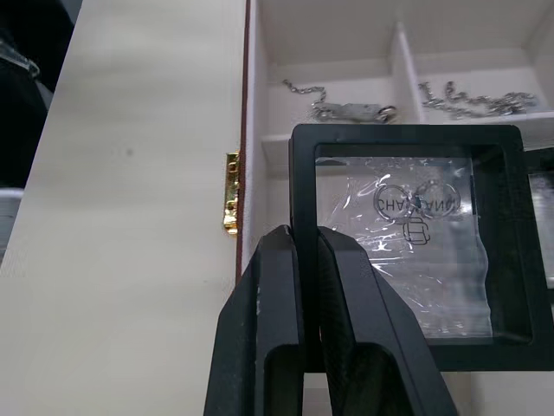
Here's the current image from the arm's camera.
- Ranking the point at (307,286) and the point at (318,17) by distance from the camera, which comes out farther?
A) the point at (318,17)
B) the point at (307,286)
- A)
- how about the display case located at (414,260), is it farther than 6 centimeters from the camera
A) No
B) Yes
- B)
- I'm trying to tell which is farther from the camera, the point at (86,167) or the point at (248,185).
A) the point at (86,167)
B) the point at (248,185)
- A)
